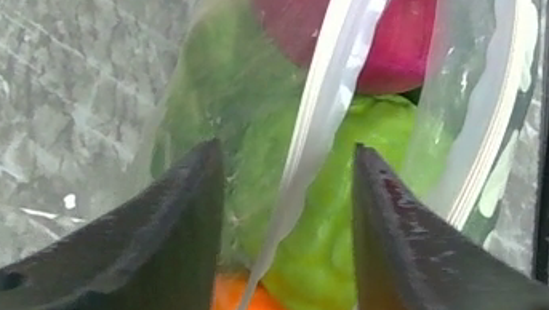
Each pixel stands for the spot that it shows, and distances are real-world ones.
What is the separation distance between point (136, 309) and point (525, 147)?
0.368 m

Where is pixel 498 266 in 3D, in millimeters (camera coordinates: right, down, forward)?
(28, 14, 85)

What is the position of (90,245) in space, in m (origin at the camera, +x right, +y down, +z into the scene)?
(-0.024, 0.011, 0.093)

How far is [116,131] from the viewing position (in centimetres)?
37.1

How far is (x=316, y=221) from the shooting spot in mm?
188

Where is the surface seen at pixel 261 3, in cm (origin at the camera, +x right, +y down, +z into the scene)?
(-0.4, -4.4, 20.0)

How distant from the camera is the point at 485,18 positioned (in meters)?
0.144

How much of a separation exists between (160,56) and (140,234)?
0.298m

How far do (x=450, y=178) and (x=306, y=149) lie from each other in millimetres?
32

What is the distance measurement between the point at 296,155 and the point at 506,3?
2.17 inches

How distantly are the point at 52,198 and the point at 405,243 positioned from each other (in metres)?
0.297

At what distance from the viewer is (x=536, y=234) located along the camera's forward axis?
1.318 ft

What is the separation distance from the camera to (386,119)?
18.8cm

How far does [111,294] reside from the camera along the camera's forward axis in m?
0.073

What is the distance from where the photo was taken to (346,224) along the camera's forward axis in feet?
0.617

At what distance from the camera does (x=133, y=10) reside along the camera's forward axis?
0.386 metres

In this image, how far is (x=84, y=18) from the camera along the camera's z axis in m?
0.380
